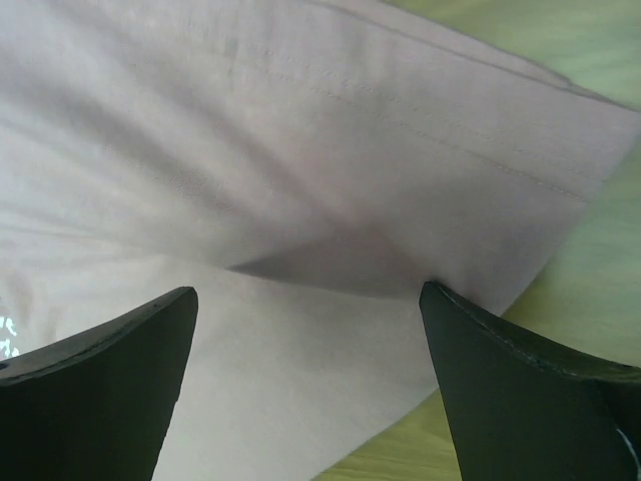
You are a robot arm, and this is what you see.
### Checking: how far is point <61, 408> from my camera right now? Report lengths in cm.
7.3 centimeters

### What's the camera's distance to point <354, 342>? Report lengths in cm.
16.8 centimeters

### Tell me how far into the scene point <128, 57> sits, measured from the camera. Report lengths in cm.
16.4 centimeters

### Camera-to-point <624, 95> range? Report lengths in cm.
11.2 centimeters

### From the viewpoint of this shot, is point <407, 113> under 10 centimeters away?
no

